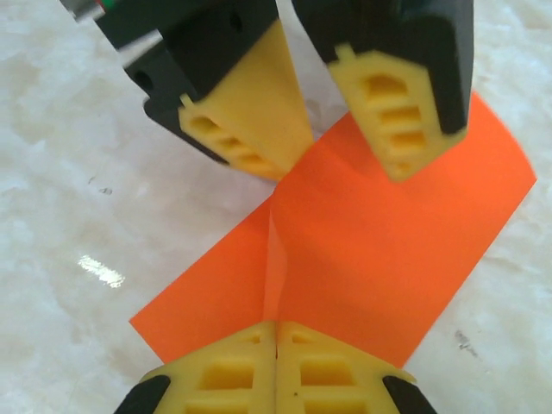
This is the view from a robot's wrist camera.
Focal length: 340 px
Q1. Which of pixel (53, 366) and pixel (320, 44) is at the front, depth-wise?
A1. pixel (320, 44)

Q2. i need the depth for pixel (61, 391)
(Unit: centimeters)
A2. 12.5 cm

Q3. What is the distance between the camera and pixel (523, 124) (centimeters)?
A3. 21.1 cm

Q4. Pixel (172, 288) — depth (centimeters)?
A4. 14.5 cm

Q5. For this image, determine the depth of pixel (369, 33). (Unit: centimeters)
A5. 6.8 cm

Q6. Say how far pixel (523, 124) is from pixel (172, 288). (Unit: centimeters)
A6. 22.8 cm

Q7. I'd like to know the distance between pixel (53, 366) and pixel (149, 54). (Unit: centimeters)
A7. 12.1 cm

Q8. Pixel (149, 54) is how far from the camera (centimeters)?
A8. 8.2 cm

